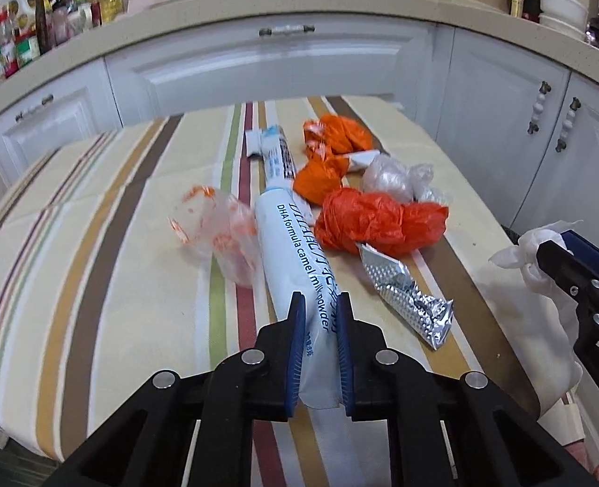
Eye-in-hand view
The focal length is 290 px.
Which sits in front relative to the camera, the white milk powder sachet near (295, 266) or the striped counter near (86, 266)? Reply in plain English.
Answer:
The white milk powder sachet is nearer.
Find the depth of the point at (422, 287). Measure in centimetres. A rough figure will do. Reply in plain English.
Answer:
That's 19 cm.
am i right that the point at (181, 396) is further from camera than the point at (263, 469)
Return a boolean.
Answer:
False
